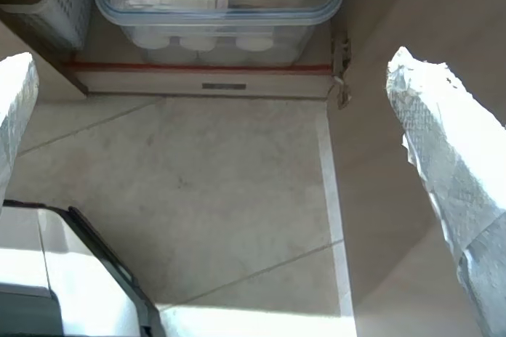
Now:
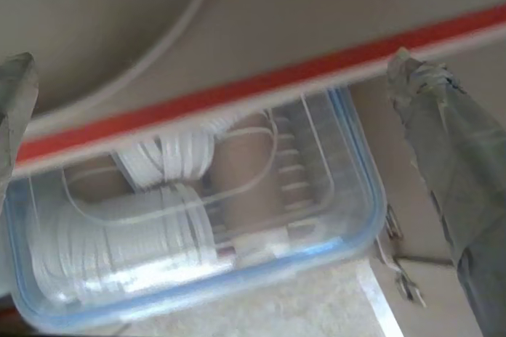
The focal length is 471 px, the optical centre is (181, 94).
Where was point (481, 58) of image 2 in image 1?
out of view
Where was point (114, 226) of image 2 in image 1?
out of view
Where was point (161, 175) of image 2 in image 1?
out of view
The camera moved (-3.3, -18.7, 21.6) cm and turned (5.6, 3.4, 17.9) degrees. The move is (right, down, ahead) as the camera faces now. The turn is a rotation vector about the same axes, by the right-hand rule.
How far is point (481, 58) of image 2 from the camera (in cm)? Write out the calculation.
In image 1: out of view, so can't triangulate
Estimated depth ≈ 23.0 cm
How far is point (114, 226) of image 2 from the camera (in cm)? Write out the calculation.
In image 1: out of view, so can't triangulate
Estimated depth ≈ 39.3 cm
